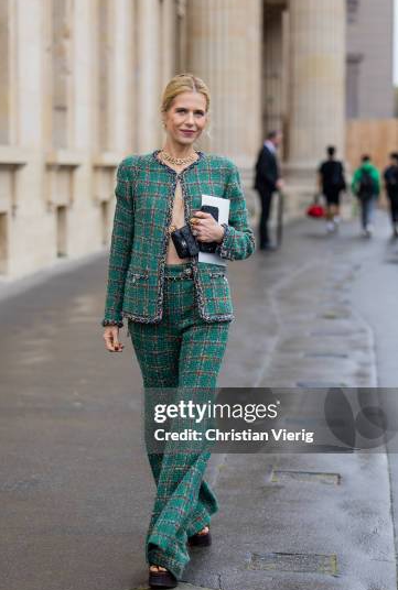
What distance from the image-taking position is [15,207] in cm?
1709

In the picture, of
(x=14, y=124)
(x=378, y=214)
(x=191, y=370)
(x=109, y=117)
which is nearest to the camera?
(x=191, y=370)

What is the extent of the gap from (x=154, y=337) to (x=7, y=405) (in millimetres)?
3550

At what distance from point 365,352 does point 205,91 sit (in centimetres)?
630

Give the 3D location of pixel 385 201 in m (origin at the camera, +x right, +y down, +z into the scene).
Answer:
(6.14, -3.07, 49.44)

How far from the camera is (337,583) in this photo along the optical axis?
5.24 m

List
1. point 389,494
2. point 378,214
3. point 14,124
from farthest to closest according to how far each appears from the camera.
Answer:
1. point 378,214
2. point 14,124
3. point 389,494

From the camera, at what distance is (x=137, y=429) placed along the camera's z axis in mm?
8125

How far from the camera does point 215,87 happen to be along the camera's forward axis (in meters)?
32.2

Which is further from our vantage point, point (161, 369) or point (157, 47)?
point (157, 47)

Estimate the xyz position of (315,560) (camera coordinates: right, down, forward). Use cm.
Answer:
(43, 98, 554)

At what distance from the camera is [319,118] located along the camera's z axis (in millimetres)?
37120

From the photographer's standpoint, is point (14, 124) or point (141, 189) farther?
point (14, 124)

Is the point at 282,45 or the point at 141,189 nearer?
the point at 141,189

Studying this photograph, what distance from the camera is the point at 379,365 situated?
35.3ft

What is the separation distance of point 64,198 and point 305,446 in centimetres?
1250

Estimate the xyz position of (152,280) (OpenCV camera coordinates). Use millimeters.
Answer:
(-167, -54, 5394)

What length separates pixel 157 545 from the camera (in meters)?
5.11

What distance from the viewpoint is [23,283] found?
1694 centimetres

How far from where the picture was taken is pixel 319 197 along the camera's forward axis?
119 ft

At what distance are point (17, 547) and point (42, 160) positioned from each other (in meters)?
13.3

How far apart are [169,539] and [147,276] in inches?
37.5

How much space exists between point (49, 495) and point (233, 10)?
26.5 m
